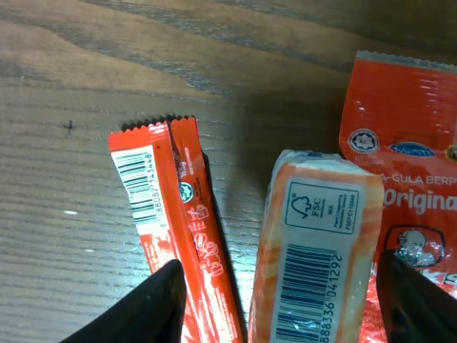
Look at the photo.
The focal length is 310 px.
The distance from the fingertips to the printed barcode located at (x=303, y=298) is 0.021 meters.
